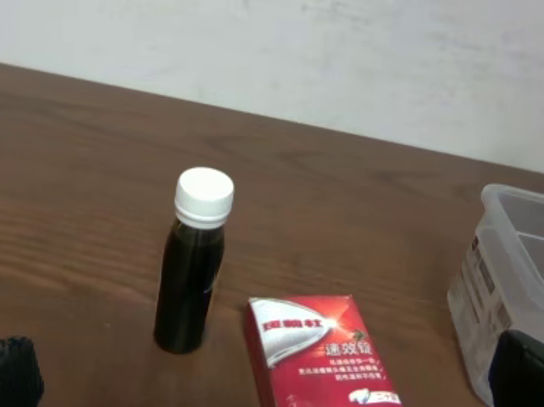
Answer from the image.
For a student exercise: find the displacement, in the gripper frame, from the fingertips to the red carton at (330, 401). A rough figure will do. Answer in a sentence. To touch the red carton at (330, 401), the robot must shift its gripper 4 centimetres to the right, 13 centimetres down and 10 centimetres forward.
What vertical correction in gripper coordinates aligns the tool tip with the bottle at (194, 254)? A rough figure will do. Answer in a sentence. In the gripper's own frame, the vertical correction needed to align with the bottle at (194, 254) is 7 centimetres down.
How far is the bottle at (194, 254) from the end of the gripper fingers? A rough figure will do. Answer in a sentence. Right now, the bottle at (194, 254) is 16 centimetres from the gripper tips.
